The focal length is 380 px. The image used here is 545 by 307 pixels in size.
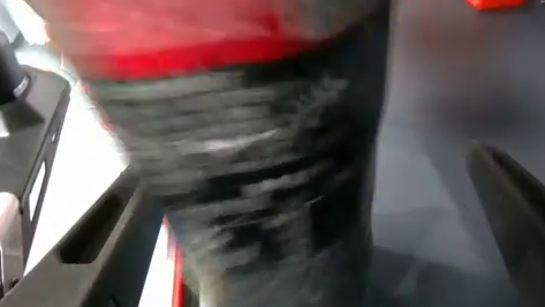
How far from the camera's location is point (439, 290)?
0.184 meters

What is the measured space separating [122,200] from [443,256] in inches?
6.71

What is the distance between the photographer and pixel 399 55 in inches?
12.89

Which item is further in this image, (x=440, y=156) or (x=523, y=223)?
(x=440, y=156)

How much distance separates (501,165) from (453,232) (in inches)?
4.69

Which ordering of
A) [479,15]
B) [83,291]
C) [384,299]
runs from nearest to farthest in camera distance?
[83,291] → [384,299] → [479,15]

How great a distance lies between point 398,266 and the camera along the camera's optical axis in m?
0.196

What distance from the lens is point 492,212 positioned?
102mm

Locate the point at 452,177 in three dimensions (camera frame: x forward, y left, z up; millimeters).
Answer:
(233, -115, -15)

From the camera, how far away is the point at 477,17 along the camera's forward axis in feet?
1.182

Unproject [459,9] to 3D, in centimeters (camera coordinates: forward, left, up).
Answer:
(37.6, -19.1, 14.7)

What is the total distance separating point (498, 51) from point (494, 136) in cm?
11.2

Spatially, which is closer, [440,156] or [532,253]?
[532,253]

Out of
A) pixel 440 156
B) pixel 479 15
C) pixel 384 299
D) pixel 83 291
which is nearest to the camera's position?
pixel 83 291

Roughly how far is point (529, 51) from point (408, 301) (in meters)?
0.262

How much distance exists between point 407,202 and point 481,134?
3.29 inches

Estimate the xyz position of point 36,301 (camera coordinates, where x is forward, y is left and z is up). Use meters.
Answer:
(0.069, 0.042, -0.027)

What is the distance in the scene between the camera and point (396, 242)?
0.672 feet

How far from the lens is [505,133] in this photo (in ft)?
0.830

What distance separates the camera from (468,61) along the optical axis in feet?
1.023

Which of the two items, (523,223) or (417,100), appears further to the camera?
(417,100)

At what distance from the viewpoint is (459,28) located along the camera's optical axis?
0.350 m

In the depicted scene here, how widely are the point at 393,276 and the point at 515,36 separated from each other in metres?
0.273
